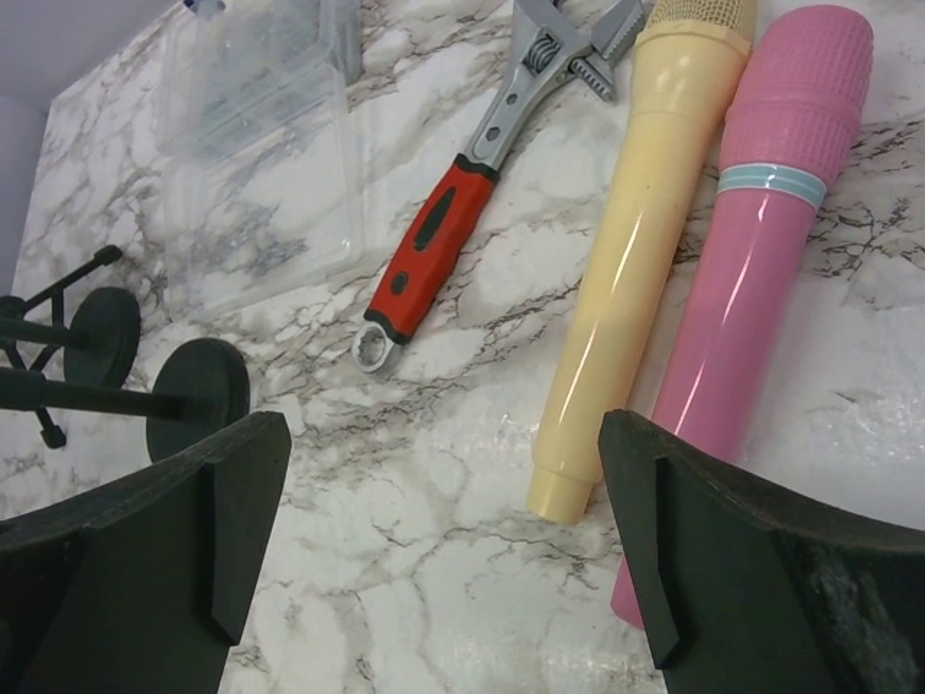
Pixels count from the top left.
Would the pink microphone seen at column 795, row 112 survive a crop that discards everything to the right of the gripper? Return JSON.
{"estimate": "no"}
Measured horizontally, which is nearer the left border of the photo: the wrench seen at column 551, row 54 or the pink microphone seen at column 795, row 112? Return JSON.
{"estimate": "the wrench"}
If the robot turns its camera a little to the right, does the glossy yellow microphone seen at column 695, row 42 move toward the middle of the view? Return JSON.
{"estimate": "yes"}
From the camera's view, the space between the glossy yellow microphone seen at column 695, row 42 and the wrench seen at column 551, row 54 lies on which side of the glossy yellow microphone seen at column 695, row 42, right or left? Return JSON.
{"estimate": "left"}
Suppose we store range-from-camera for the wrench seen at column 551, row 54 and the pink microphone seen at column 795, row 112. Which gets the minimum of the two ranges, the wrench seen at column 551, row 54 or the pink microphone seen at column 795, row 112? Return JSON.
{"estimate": "the pink microphone"}
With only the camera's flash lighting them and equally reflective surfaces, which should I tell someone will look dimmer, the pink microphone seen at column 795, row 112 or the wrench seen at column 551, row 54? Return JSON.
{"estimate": "the wrench"}
